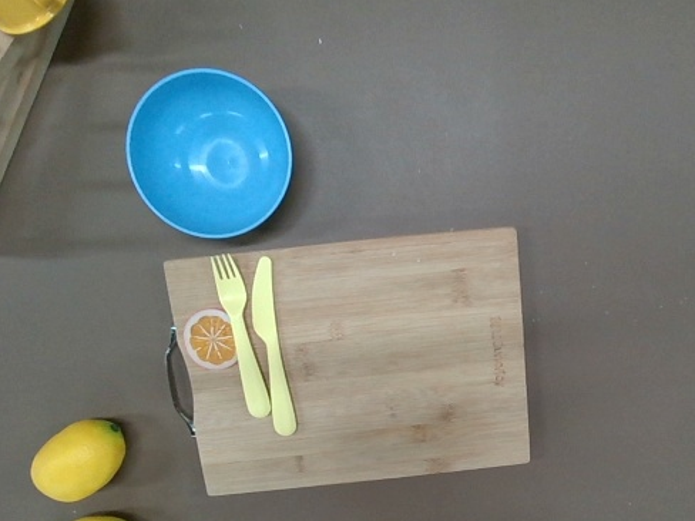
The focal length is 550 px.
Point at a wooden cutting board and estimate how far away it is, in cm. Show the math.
Position in the image: (393, 359)
Opposite edges: (189, 377), (522, 345)
Span in pixels = sqrt((522 - 189)^2 + (377 - 345)^2) = 335 px
True span ≈ 32.2 cm
Depth = focal length * true span / span in pixels = 550 * 32.2 / 335 = 52.9 cm
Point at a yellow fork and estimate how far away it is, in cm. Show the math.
Position in the image: (239, 338)
Opposite edges: (223, 255), (263, 417)
Span in pixels = sqrt((263 - 223)^2 + (417 - 255)^2) = 167 px
True span ≈ 15.8 cm
Depth = focal length * true span / span in pixels = 550 * 15.8 / 167 = 52.0 cm
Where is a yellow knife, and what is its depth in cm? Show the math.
Position in the image: (272, 346)
Opposite edges: (257, 264), (284, 435)
Span in pixels = sqrt((284 - 257)^2 + (435 - 264)^2) = 173 px
True span ≈ 16.6 cm
Depth = focal length * true span / span in pixels = 550 * 16.6 / 173 = 52.8 cm
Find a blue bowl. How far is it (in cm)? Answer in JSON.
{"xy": [207, 151], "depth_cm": 48.7}
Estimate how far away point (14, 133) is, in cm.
48.0
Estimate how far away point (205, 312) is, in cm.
51.4
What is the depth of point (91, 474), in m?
0.506
